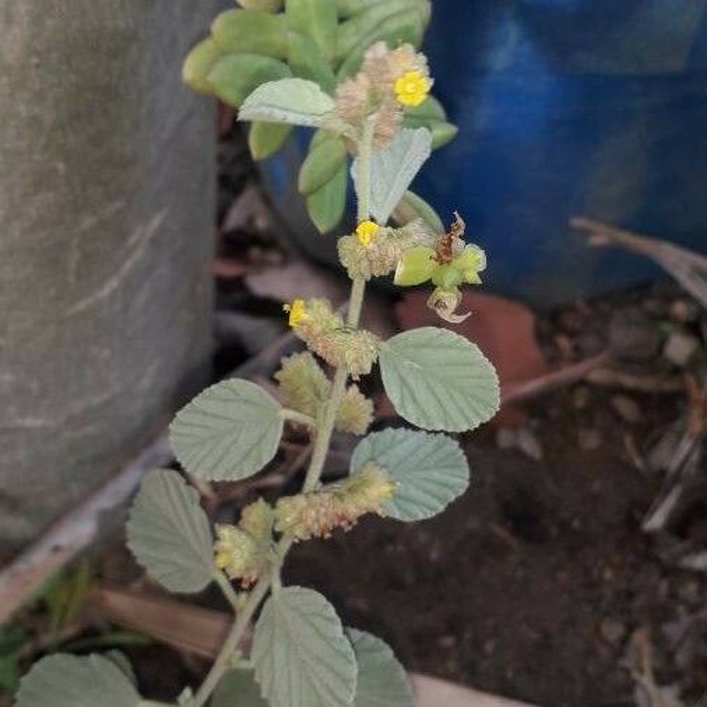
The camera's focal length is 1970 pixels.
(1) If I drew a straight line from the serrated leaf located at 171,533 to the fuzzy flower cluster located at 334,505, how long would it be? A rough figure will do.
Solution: 3 in
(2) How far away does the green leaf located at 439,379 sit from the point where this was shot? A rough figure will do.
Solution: 16 in
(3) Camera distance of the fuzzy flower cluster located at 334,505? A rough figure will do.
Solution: 17 in
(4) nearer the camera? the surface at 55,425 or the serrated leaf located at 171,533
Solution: the serrated leaf located at 171,533
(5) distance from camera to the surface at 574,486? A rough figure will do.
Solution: 26 in
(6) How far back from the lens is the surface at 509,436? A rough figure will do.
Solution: 26 in
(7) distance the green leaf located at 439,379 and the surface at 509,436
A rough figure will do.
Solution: 10 in
